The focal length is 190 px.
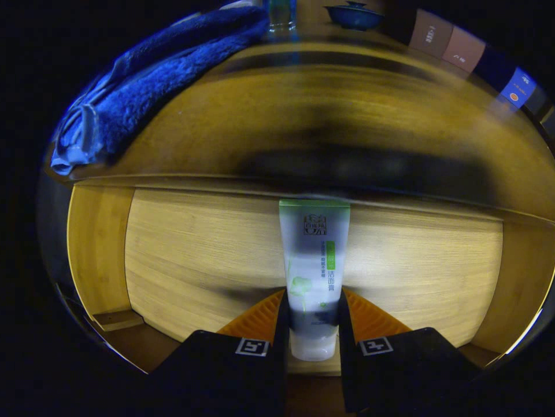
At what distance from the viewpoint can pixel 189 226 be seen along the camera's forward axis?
0.170 meters

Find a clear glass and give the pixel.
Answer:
(282,14)

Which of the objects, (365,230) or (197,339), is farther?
(365,230)

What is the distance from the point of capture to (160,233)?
0.181 meters

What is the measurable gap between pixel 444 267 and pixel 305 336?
138 mm

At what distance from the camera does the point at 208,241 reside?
16.4 centimetres

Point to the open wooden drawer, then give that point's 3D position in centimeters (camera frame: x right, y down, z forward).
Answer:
(201, 260), at (-7.5, 5.5, 16.5)

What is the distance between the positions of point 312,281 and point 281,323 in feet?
0.114

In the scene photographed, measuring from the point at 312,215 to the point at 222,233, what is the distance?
94 millimetres

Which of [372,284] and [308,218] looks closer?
[308,218]

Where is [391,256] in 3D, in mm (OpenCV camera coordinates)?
(89, 44, 126)

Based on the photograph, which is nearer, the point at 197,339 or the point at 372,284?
the point at 197,339

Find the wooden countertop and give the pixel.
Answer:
(299,116)

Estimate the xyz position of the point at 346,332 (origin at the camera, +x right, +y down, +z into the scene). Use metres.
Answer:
(0.032, 0.074, 0.073)

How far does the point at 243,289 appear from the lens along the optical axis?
15.6 cm

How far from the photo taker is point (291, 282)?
0.351 feet

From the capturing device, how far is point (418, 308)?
0.383ft

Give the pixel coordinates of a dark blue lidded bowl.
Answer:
[355,16]

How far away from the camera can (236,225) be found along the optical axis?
0.157 m

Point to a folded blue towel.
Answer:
(155, 75)

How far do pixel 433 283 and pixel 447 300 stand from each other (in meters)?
0.040

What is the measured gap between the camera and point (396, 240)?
0.413 feet
